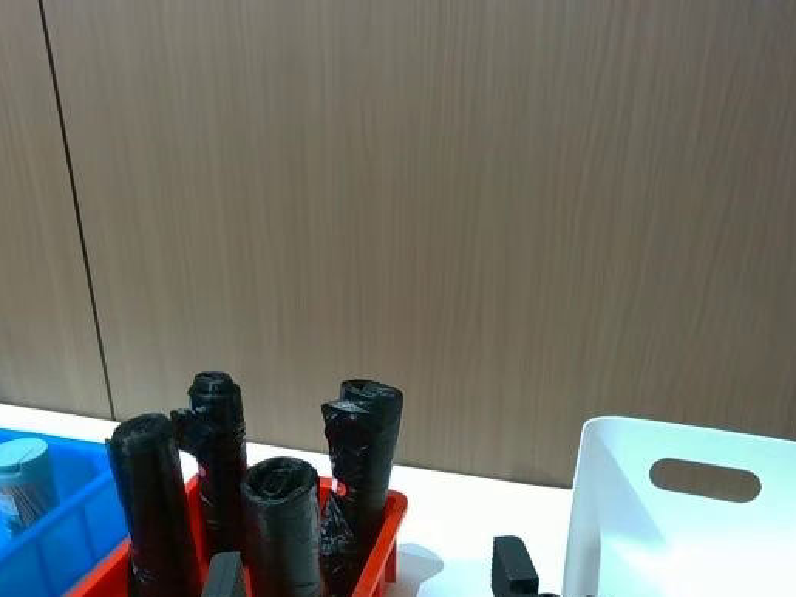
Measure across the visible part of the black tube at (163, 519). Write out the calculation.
True size: about 3.6 cm
Endpoints: (128, 524), (188, 516)
Size in the image = sqrt((188 - 128)^2 + (524 - 516)^2) = 61 px
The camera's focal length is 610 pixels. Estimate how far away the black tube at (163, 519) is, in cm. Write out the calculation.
Depth = focal length * true size / size in the image = 610 * 3.6 / 61 = 36.0 cm
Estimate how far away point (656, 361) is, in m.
0.545
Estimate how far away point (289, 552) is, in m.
0.317
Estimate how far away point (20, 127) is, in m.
0.655
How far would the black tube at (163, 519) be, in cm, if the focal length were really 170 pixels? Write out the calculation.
Depth = focal length * true size / size in the image = 170 * 3.6 / 61 = 10.0 cm
